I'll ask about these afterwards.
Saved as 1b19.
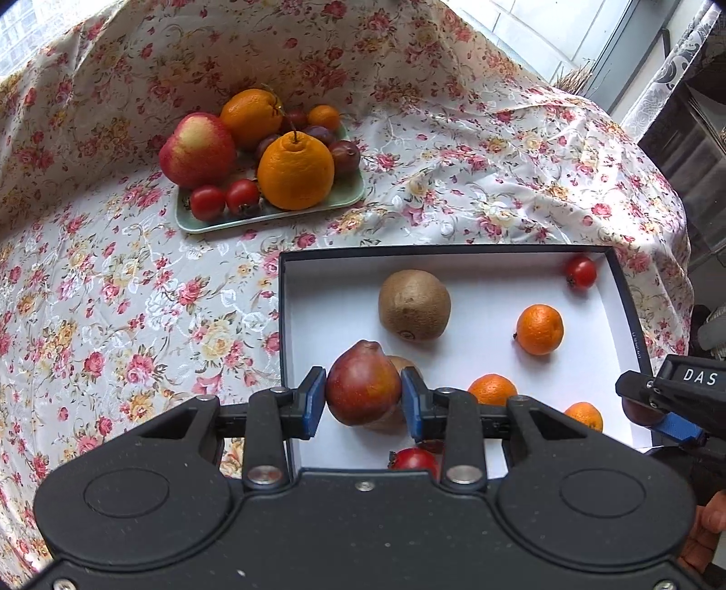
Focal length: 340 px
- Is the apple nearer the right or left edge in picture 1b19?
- left
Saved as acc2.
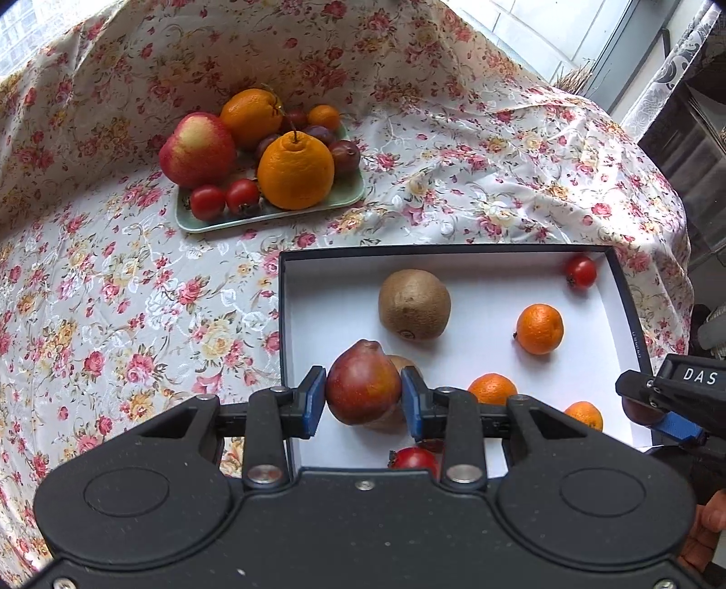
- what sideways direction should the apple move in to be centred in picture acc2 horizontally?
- right
